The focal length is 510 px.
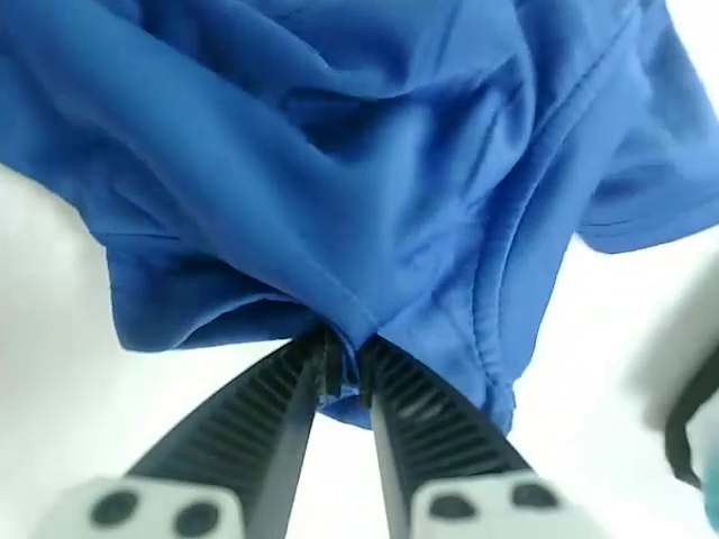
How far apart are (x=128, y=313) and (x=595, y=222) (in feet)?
0.54

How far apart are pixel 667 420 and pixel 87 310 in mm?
234

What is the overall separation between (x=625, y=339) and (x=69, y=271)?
213mm

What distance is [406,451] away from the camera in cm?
8.9

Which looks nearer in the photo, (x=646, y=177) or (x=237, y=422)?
(x=237, y=422)

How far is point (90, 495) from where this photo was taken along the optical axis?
7.1 centimetres

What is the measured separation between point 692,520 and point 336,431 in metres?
0.16

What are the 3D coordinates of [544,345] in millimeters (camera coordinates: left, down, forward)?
(-69, 30, 202)

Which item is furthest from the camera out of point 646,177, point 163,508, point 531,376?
point 531,376

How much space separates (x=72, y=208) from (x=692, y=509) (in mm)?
280

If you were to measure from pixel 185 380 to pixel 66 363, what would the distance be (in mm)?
43

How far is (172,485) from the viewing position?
7.5 cm

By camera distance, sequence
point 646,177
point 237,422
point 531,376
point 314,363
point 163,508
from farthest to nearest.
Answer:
point 531,376 > point 646,177 > point 314,363 > point 237,422 > point 163,508

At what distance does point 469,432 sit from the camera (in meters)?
0.09

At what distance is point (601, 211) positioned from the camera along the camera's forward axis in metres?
0.18

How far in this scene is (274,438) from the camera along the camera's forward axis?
3.61 inches

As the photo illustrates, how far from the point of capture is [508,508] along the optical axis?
7.2 centimetres

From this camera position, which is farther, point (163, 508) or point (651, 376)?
point (651, 376)

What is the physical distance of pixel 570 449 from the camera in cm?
21.2

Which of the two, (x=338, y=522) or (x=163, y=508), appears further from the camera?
(x=338, y=522)

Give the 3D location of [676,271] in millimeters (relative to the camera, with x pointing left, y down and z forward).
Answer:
(-122, 0, 202)

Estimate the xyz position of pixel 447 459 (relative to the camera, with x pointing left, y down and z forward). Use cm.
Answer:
(-1.3, 3.2, 8.6)

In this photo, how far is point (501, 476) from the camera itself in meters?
0.08
